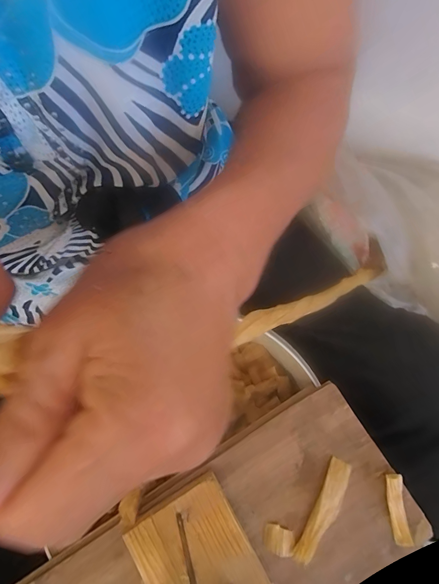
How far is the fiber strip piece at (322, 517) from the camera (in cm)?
30.6
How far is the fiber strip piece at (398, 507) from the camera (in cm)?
30.7
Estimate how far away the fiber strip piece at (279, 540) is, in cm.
30.3
